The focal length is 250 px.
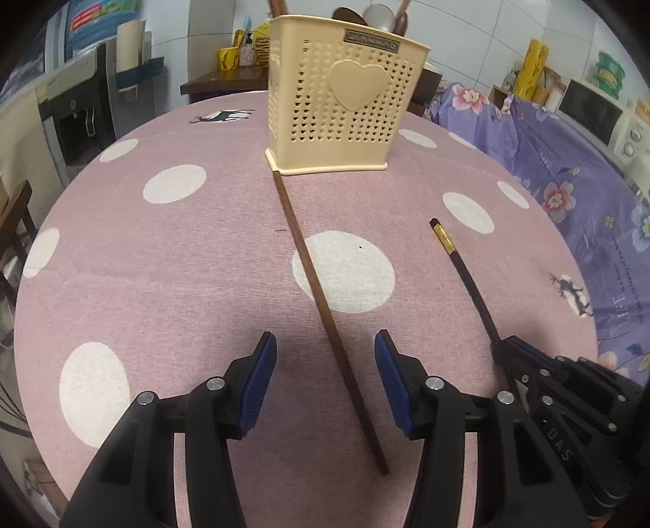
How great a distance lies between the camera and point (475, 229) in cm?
22.9

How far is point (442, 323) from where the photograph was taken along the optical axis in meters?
0.155

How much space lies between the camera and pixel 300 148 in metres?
0.213

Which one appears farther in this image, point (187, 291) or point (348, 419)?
point (187, 291)

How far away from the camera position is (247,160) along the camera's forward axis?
241mm

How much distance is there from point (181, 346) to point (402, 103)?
0.899 feet

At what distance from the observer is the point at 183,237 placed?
16.6 cm

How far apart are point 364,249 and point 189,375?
0.477ft

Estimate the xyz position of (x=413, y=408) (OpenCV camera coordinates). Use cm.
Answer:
(2.8, 4.4, 6.8)

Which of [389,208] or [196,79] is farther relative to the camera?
[196,79]

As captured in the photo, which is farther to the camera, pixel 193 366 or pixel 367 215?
pixel 367 215

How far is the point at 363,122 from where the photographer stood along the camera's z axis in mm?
208

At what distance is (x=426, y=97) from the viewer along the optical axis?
582 mm

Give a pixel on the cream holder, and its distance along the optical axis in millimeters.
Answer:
(341, 102), 181 millimeters

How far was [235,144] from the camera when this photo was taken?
262 millimetres

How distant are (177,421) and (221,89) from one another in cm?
84.8

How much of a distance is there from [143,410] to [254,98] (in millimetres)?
534

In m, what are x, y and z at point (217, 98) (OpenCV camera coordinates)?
(-0.227, -0.365, 0.393)

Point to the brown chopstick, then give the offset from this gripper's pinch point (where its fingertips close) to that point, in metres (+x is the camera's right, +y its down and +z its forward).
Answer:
(321, 297), offset (-0.002, -0.020, 0.021)
